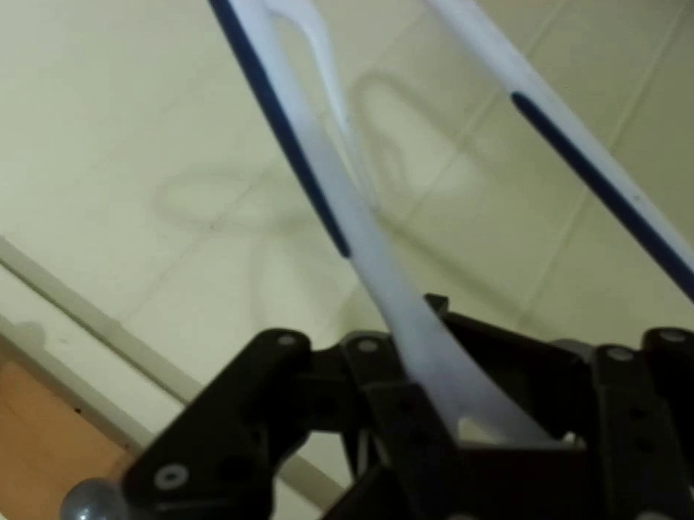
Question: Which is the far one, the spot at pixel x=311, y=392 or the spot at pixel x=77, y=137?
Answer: The spot at pixel x=77, y=137.

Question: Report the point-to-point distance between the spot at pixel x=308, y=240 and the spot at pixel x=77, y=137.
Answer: About 15.9 centimetres.

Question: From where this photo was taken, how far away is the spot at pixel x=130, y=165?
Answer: About 32.2 centimetres.

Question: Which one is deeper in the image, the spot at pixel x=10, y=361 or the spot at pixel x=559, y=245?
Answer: The spot at pixel x=559, y=245.

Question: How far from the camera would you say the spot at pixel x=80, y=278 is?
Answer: About 28.0 centimetres.

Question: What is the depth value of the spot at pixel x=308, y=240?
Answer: About 30.9 centimetres.

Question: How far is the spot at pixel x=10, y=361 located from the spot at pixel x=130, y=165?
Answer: About 14.6 centimetres.

